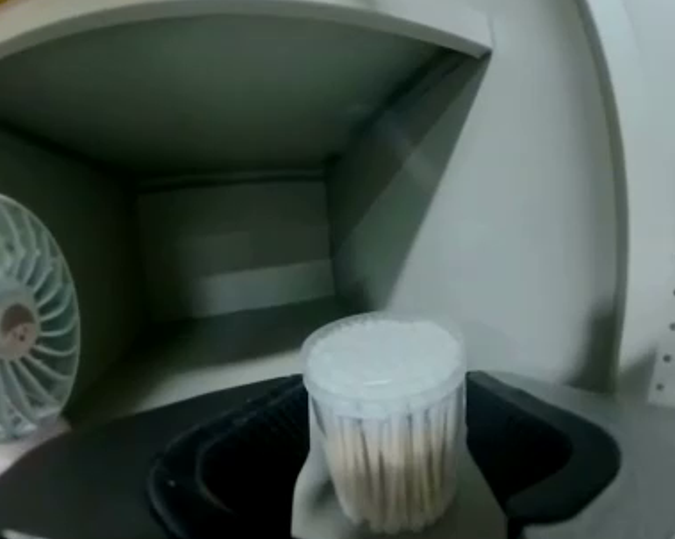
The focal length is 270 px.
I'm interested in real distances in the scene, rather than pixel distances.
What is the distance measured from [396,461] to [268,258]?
1.247ft

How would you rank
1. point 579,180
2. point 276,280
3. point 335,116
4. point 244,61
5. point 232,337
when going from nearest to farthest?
1. point 579,180
2. point 244,61
3. point 335,116
4. point 232,337
5. point 276,280

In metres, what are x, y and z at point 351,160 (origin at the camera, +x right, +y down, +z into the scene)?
(0.014, -0.123, 0.291)

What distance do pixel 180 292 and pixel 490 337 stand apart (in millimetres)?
423

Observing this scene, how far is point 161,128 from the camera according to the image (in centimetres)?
17.5

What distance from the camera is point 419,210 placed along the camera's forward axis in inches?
6.85

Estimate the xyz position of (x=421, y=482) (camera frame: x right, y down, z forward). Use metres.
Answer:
(0.026, 0.075, 0.078)

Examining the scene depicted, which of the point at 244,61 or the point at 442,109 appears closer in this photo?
the point at 244,61

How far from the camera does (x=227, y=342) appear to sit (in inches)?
12.39

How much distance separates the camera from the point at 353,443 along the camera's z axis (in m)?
0.078

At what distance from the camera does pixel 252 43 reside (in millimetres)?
90

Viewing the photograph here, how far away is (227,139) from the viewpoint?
0.225m

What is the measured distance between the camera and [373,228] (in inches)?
10.13

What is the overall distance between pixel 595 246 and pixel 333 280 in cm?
39.7

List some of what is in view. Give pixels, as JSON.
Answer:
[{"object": "upright cotton swab jar", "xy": [383, 394]}]

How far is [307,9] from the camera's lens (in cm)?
6.9

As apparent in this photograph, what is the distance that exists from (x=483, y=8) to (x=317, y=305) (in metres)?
0.385

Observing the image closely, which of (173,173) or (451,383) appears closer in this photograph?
(451,383)
